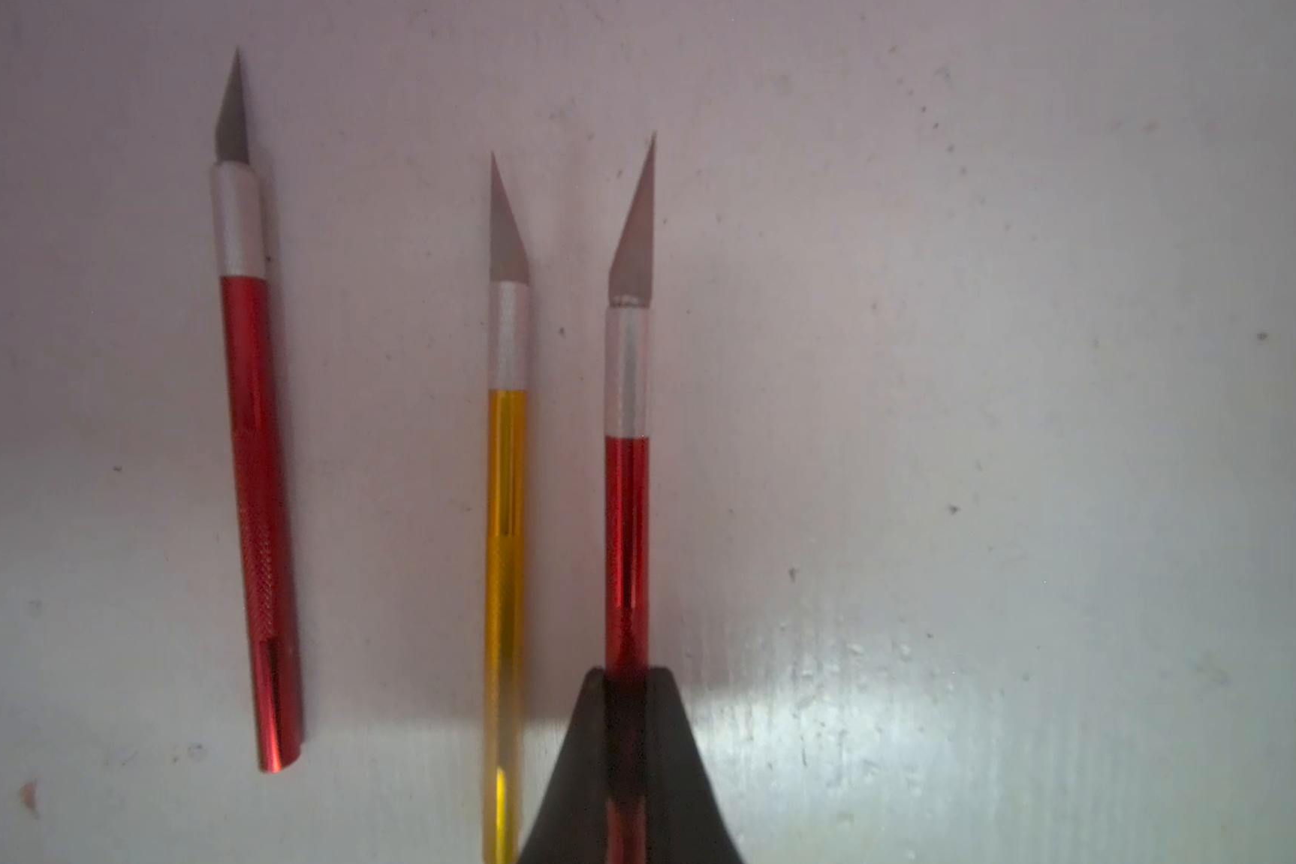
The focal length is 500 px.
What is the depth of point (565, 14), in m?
0.098
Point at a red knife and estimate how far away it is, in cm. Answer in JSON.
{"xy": [255, 471], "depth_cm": 10.0}
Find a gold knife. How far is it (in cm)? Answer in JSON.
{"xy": [504, 565], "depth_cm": 10.1}
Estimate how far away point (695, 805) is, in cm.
6.4
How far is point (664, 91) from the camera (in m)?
0.099
